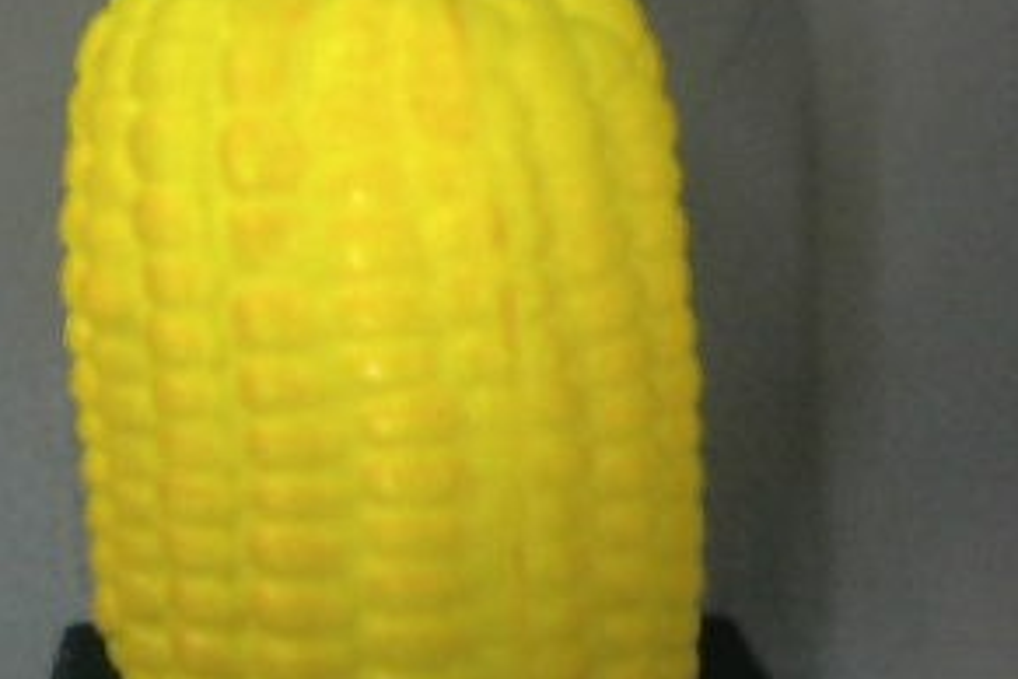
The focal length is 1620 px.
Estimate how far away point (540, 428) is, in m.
0.122
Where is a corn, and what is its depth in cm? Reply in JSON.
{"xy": [383, 334], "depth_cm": 12.1}
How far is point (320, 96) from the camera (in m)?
0.123
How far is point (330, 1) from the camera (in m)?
0.127
